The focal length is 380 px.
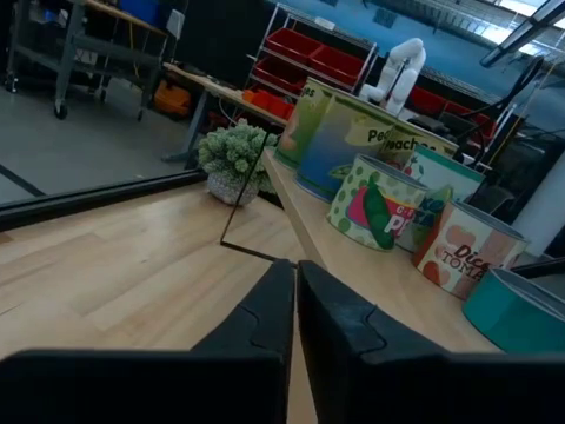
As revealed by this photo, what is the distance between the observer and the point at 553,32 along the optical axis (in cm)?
429.1

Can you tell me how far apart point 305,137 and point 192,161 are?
364.5cm

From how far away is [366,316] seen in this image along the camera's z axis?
7.2 cm

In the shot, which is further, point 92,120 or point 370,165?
point 92,120

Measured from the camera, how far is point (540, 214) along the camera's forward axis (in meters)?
4.65

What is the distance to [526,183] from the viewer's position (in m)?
4.68

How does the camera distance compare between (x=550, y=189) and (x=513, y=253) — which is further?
(x=550, y=189)

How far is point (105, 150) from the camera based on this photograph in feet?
10.68

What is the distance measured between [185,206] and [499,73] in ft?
15.93

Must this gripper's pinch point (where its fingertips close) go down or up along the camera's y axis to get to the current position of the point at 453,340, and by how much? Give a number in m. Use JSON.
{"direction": "down", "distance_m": 0.052}

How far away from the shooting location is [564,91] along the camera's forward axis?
4.48 metres

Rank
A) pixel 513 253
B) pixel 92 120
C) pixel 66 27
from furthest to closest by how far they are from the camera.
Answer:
pixel 92 120 → pixel 66 27 → pixel 513 253

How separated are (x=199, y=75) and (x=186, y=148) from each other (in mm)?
831

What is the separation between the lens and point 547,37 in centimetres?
431.1

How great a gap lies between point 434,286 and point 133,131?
169.09 inches

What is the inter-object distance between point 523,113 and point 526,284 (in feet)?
17.28

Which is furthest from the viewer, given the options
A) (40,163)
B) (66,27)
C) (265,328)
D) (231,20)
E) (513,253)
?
(231,20)

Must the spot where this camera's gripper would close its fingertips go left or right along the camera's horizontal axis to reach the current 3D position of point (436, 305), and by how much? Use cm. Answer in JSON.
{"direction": "right", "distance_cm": 9.5}

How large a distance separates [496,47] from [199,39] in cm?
332.9

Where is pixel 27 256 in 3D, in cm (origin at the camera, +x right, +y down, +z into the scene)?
(-24.0, 4.2, 34.5)

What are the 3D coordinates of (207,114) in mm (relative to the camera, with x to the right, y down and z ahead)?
(-874, -1128, 4405)

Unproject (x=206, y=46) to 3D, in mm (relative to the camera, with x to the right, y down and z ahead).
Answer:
(-868, -1880, 4304)

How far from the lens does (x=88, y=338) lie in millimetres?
292

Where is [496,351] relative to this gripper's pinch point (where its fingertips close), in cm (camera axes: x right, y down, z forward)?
(12.1, 6.3, 12.0)

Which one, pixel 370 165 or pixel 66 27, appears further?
pixel 66 27

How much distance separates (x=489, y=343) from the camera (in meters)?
0.23

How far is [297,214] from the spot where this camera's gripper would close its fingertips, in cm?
19.5
